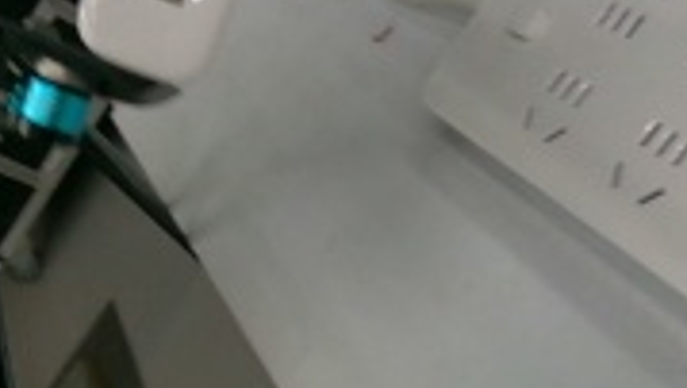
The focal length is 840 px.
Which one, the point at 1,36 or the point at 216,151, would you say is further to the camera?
the point at 216,151

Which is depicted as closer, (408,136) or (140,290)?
(408,136)

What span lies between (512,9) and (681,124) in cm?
8.6

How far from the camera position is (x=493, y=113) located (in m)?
0.289

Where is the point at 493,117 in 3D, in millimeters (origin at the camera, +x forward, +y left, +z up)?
(288, -50, 25)

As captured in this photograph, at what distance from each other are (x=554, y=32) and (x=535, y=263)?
0.250 ft

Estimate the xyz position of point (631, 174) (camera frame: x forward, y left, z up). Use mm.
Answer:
(241, -81, 5)

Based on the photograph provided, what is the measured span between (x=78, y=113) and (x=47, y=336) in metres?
1.989

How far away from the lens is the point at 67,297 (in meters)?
2.033

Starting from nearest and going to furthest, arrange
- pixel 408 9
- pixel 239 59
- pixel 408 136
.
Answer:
pixel 408 136
pixel 408 9
pixel 239 59

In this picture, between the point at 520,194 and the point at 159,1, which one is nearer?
the point at 159,1

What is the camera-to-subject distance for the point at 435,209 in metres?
0.329

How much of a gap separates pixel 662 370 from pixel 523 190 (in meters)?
0.086

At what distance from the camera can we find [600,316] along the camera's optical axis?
0.260m

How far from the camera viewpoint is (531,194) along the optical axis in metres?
0.298

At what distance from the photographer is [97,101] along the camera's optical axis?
0.195 metres

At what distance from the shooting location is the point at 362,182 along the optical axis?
366mm

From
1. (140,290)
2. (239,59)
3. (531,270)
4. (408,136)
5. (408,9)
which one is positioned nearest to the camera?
(531,270)

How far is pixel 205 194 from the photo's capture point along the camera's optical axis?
1.495ft

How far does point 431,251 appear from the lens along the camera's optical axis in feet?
1.054

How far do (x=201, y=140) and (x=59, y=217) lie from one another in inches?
74.94

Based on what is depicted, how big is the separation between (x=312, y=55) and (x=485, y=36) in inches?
5.69

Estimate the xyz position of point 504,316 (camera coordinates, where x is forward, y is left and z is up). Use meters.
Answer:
(0.285, -0.055, -0.042)
